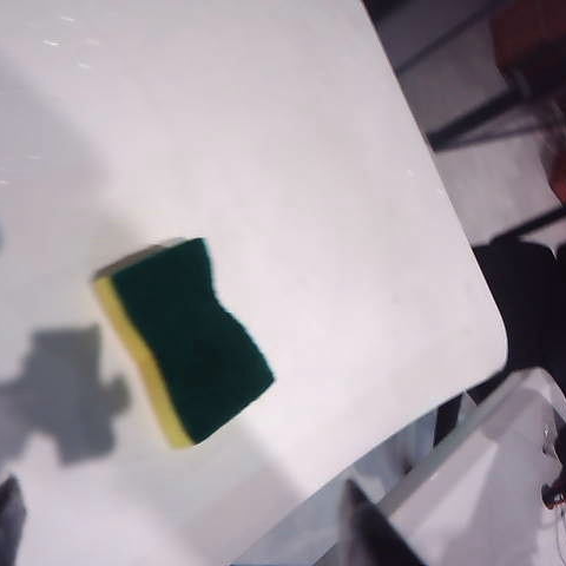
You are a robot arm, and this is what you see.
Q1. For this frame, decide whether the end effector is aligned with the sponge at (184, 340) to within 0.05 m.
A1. No.

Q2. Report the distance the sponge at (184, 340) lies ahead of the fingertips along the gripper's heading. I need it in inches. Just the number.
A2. 7.1

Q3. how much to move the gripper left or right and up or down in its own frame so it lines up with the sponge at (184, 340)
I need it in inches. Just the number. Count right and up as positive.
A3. (-0.7, -3.6)

